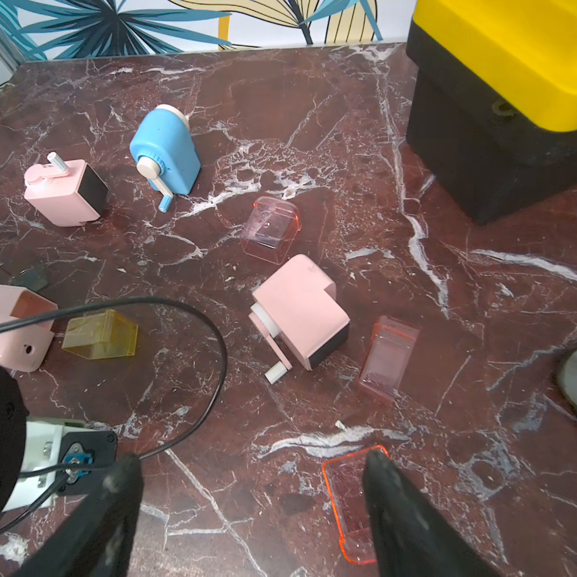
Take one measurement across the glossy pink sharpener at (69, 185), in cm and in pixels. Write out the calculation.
Physical span ~ 8.6 cm
Opposite edges: (43, 214), (88, 165)
Span in pixels = sqrt((88 - 43)**2 + (214 - 165)**2) = 67 px
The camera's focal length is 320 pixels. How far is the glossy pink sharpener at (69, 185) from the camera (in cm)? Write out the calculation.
Depth = focal length * physical span / span in pixels = 320 * 8.6 / 67 = 41.1 cm
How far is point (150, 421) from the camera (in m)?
0.323
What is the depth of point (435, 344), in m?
0.297
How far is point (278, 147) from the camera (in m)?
0.440
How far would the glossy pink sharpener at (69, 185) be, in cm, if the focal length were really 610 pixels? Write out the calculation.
Depth = focal length * physical span / span in pixels = 610 * 8.6 / 67 = 78.3 cm
